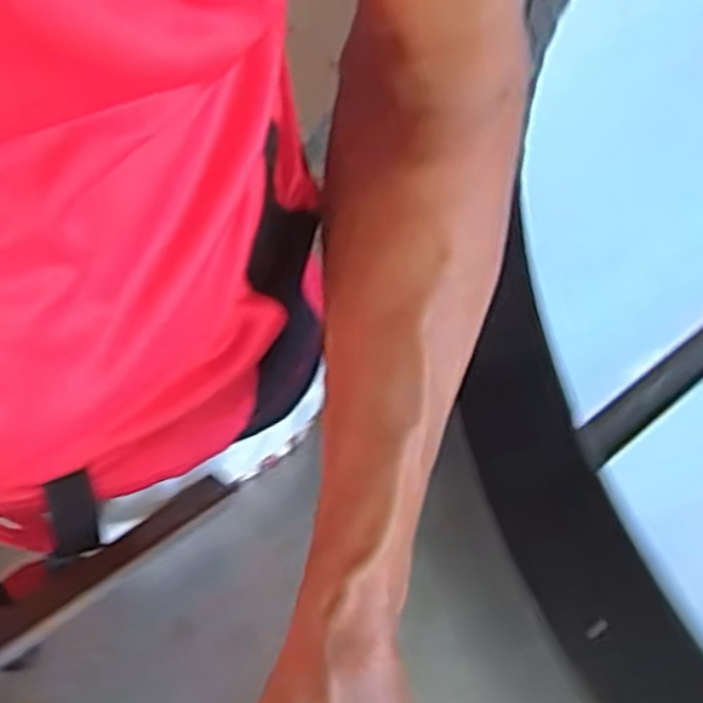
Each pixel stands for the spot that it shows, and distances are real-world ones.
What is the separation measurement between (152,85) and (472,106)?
0.455 feet

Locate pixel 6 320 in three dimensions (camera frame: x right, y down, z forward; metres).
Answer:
(-0.120, -0.011, 0.298)

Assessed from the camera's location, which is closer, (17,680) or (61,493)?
(61,493)

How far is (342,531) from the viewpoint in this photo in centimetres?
33.5

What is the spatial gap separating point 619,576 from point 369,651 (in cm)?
28.8

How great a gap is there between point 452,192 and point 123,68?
0.152 metres

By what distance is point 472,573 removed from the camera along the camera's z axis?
1.744ft

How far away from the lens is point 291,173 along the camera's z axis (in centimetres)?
39.3

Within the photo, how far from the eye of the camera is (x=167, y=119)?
0.868 feet

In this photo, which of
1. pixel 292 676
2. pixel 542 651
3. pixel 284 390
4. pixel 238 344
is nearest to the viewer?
pixel 292 676

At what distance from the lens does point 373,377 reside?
1.176ft

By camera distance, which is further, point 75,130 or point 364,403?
point 364,403

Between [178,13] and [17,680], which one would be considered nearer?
[178,13]

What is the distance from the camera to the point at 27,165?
0.255 m

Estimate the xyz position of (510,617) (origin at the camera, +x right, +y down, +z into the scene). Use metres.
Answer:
(0.095, 0.159, 0.525)

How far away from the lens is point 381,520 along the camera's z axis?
335 millimetres

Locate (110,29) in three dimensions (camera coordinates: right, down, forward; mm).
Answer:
(-59, -77, 222)

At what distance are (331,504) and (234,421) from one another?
10.6 centimetres

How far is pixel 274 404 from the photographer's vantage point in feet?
1.465

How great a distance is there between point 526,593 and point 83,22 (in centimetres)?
42.4

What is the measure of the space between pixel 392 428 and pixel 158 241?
113mm

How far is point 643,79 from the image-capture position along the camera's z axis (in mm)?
1519

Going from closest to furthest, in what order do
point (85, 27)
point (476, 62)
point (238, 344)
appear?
point (85, 27) → point (476, 62) → point (238, 344)
